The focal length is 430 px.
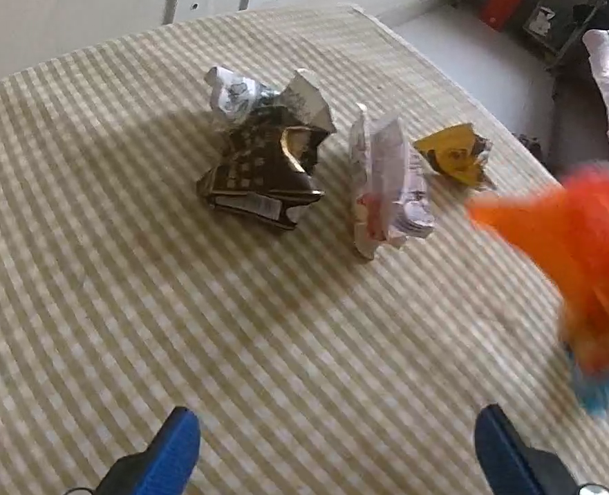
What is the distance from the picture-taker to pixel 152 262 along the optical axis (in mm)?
199

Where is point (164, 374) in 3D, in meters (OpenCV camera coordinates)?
(-0.062, 0.054, 0.172)

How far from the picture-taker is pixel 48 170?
21.1cm

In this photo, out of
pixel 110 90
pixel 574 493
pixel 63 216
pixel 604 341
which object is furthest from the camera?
pixel 110 90

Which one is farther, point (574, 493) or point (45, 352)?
point (45, 352)

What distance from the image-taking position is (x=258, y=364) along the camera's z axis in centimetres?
18.7

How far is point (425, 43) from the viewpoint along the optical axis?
1.474 m

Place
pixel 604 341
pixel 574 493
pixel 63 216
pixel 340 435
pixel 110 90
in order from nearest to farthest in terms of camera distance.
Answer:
pixel 574 493
pixel 604 341
pixel 340 435
pixel 63 216
pixel 110 90

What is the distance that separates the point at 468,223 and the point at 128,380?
0.232 meters

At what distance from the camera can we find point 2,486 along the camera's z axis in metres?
0.122

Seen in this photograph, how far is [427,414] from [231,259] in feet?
0.413

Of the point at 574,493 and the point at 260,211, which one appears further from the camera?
the point at 260,211

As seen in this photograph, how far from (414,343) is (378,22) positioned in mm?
366

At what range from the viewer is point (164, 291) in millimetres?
193

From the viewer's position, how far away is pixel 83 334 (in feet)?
0.558

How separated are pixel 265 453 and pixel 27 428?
106 mm

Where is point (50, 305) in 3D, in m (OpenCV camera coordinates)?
(-0.119, 0.023, 0.172)

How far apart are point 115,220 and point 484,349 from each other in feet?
0.710

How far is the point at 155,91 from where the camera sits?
26.6 cm

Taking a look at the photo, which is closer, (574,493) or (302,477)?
(574,493)

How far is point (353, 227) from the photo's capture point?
246 mm

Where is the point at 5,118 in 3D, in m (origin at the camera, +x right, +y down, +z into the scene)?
(-0.197, -0.091, 0.220)

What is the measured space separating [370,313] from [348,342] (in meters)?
0.021
